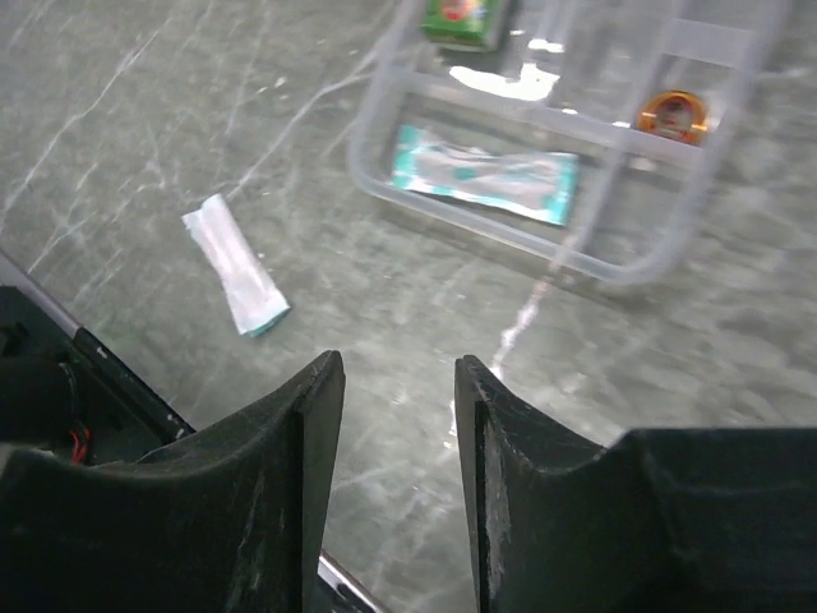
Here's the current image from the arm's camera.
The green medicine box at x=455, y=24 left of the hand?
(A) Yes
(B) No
(B)
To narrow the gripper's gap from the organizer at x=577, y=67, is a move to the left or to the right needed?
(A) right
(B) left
(A)
